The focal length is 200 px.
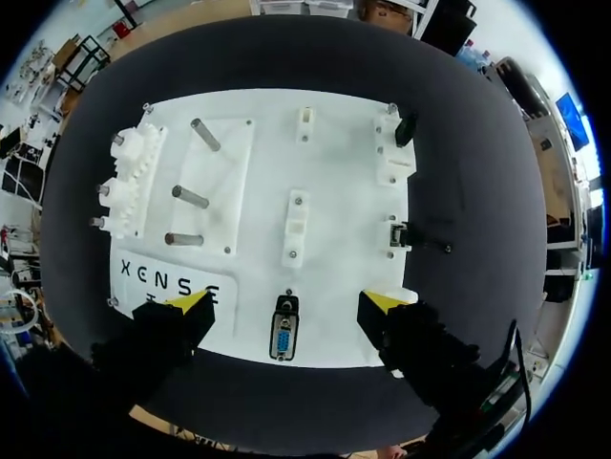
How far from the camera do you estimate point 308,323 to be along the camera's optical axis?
0.147 metres

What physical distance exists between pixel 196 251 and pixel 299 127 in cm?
13.2

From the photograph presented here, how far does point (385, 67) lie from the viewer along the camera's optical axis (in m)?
0.182

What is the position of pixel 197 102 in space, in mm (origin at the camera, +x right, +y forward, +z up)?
(-104, 170, 129)

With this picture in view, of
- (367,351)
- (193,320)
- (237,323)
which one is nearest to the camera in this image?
(193,320)

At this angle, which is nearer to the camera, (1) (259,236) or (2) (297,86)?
(1) (259,236)

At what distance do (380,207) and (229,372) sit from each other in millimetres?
204

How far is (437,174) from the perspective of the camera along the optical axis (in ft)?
0.545

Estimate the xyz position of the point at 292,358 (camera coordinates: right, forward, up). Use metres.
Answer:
(-0.001, 0.106, -0.084)

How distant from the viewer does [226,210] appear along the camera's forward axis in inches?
5.96

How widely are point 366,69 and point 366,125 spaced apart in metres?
0.101

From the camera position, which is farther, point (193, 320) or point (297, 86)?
point (297, 86)

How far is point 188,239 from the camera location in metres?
0.126

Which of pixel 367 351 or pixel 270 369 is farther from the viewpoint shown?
pixel 270 369

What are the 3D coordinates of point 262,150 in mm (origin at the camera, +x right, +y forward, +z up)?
(-27, 162, 61)

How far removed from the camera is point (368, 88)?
177 mm

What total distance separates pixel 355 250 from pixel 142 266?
194mm

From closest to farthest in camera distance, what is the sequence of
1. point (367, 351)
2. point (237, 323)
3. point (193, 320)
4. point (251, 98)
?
point (193, 320) < point (367, 351) < point (237, 323) < point (251, 98)

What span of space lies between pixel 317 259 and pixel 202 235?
92 mm

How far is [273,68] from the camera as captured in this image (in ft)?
0.597

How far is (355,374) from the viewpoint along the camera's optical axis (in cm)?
14.7

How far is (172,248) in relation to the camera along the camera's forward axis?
152 millimetres

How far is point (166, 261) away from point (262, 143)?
0.437 feet
